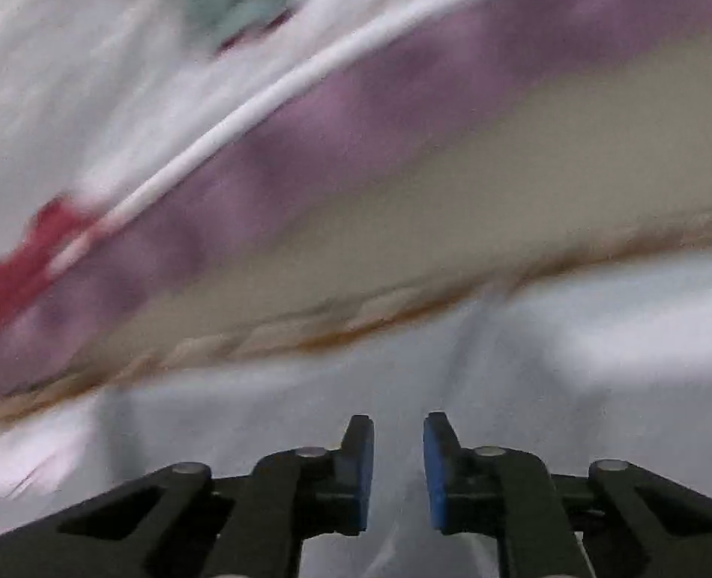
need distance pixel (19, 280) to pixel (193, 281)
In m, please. 0.122 m
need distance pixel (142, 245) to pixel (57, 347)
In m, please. 0.116 m
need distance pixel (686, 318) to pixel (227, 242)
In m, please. 0.227 m
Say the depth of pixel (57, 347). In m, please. 0.337 m
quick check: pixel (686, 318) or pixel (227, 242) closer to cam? pixel (686, 318)
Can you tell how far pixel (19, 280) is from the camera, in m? 0.306 m
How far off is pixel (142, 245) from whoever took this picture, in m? 0.289 m
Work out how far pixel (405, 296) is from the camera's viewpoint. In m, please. 0.292 m
